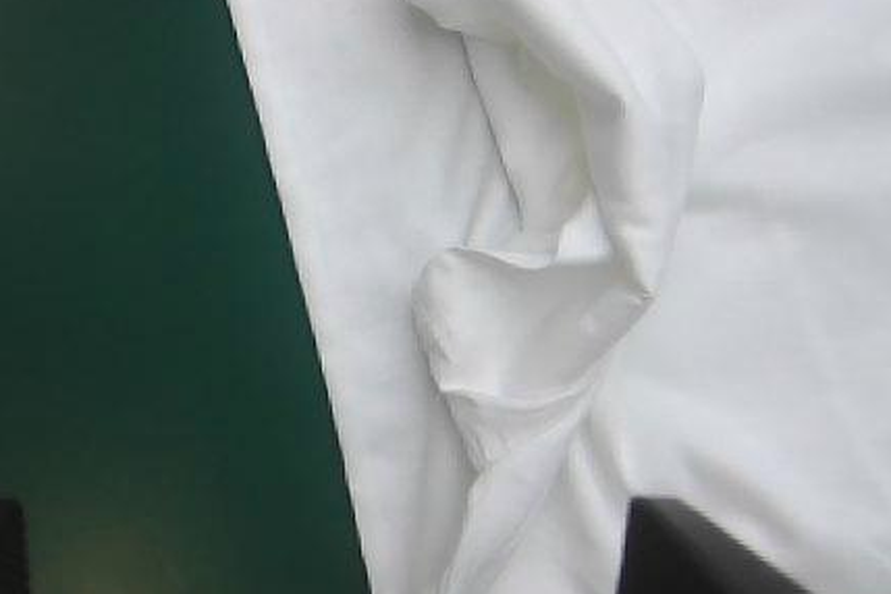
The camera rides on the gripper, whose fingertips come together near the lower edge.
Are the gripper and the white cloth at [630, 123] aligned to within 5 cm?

no

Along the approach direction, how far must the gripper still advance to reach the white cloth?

18.4 cm

